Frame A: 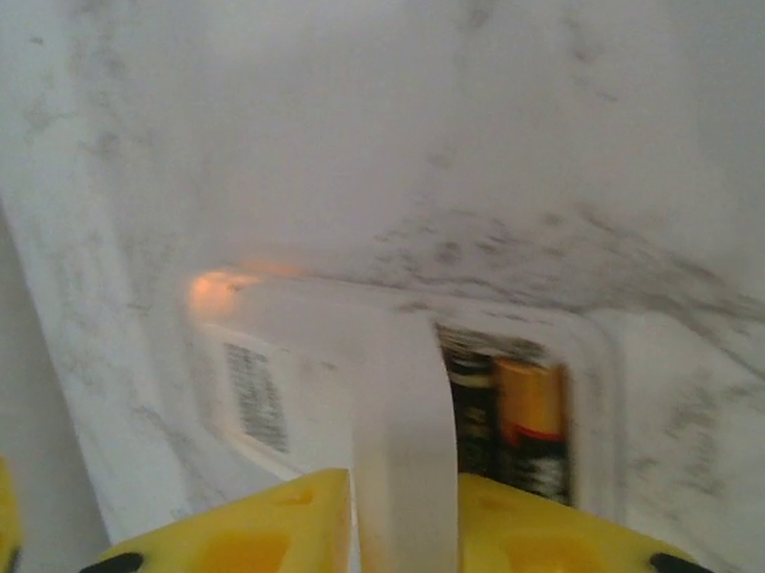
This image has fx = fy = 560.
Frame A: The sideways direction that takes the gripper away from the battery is left.
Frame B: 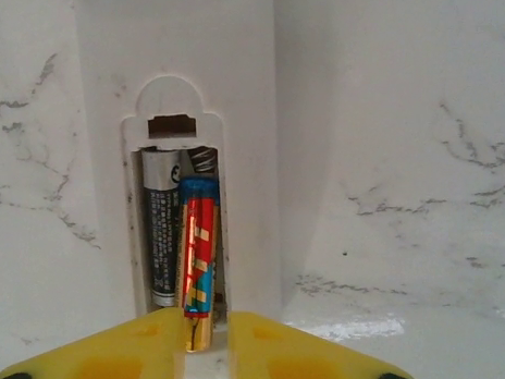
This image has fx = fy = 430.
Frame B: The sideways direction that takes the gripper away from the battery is right.
